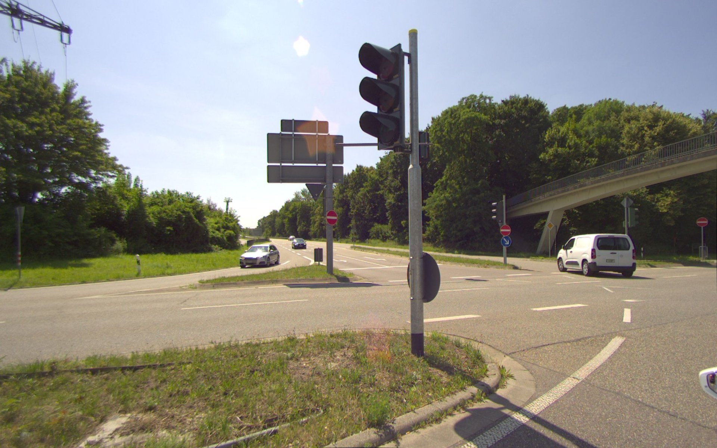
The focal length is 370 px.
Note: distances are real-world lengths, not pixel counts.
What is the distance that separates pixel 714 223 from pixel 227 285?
54.2 meters

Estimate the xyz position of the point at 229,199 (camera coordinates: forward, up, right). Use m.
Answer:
(41.27, 2.99, -14.83)

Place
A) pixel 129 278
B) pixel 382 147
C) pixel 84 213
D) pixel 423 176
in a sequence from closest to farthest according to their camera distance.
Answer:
pixel 382 147 < pixel 129 278 < pixel 84 213 < pixel 423 176

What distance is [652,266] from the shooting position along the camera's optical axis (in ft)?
64.4

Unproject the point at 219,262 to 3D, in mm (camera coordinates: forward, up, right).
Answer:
(24154, -2250, -9331)

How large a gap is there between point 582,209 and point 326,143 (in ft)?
108

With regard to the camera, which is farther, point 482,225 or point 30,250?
point 482,225

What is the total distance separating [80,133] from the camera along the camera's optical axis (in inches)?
934

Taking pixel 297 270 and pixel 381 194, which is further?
pixel 381 194

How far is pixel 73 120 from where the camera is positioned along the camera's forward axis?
22.5 m

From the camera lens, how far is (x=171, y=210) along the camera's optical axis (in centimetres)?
2951

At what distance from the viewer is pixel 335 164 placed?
15.8 metres

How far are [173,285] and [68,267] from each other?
29.0ft

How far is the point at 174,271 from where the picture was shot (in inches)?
768

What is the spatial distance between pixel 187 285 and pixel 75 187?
16214 mm

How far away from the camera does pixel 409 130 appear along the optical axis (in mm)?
4467

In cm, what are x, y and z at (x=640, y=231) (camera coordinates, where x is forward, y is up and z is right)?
(3671, -45, 2787)

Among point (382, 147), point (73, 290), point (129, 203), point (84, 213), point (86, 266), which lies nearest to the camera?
point (382, 147)

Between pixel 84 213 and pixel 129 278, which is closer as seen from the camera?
pixel 129 278

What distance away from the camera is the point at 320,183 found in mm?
15514

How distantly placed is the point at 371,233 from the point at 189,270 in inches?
2029

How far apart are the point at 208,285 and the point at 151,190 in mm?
24365

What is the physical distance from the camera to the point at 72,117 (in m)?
22.8
